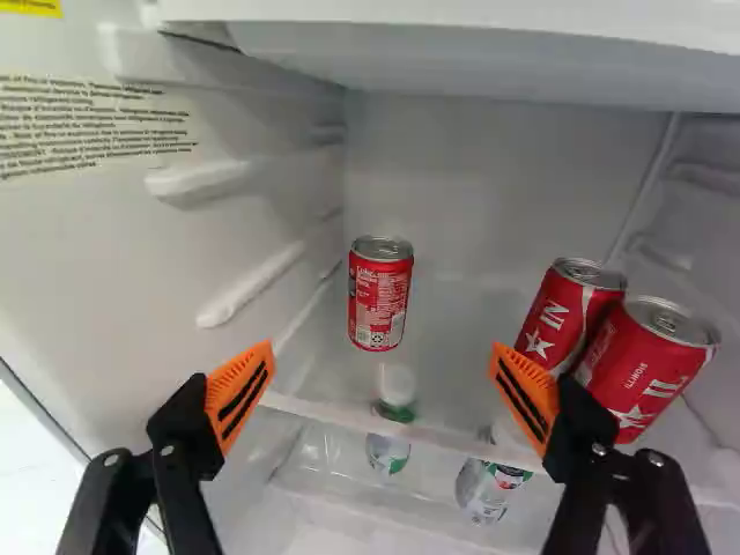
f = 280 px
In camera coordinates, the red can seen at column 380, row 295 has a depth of 23.8 centimetres.
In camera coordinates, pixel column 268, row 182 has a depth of 22.7 centimetres.
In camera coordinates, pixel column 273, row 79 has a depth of 20.8 centimetres.
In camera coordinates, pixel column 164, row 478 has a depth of 9.3 centimetres.
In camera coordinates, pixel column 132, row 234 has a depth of 13.0 centimetres.
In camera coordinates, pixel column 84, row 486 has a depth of 8.9 centimetres.
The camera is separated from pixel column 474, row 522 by 30.4 centimetres.
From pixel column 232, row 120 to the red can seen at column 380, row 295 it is 16.3 centimetres.
